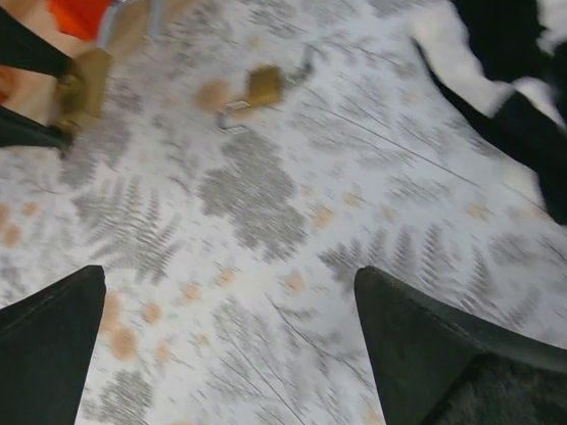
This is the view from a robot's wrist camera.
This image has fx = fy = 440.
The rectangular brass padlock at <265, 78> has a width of 3.3 cm.
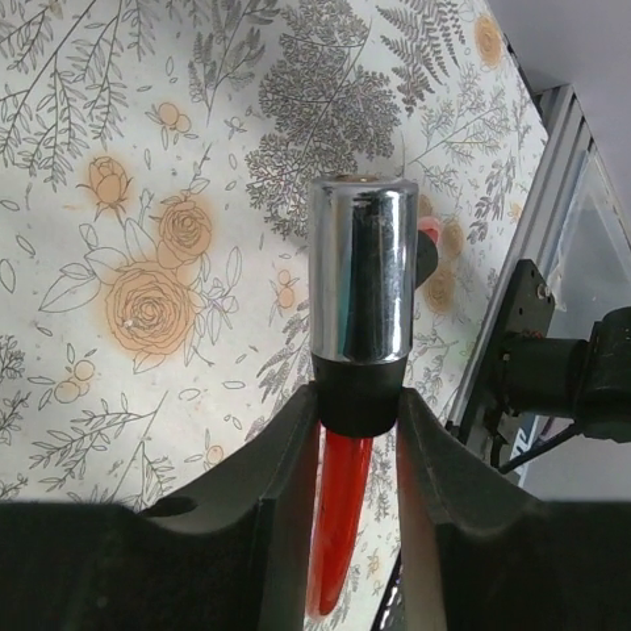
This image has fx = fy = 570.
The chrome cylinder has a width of 2.2 cm.
